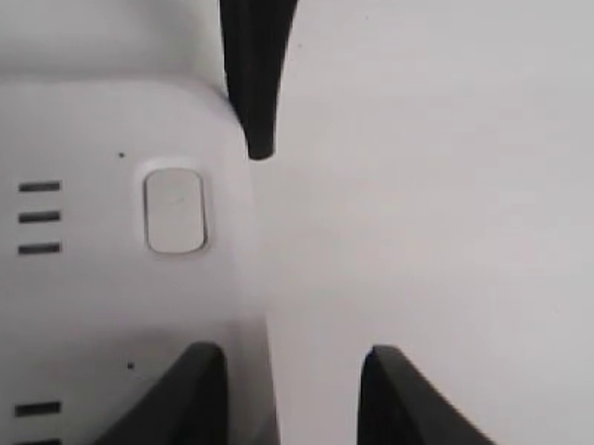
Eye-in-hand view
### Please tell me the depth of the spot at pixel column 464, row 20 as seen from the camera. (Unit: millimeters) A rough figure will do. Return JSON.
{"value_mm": 202}

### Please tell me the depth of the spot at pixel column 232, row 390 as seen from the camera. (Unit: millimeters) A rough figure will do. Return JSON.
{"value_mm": 128}

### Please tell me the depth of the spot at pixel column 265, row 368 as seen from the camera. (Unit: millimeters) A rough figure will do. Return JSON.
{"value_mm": 132}

